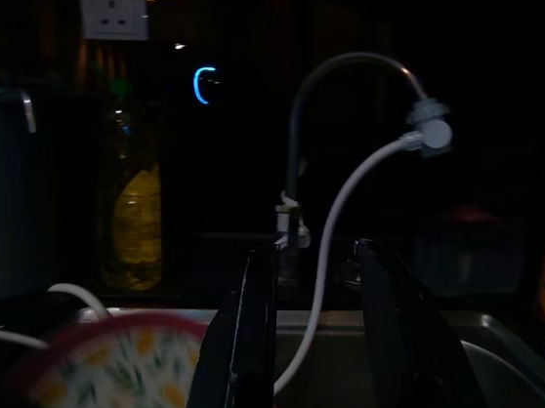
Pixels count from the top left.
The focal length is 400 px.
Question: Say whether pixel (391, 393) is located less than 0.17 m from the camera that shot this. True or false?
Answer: True.

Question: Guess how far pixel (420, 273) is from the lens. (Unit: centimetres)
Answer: 51.1 cm.

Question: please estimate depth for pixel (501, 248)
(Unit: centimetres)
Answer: 48.0 cm.

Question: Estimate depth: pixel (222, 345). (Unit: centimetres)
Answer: 7.0 cm.

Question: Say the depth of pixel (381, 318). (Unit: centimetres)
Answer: 8.1 cm.

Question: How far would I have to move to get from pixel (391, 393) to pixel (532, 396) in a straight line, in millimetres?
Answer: 401 mm.

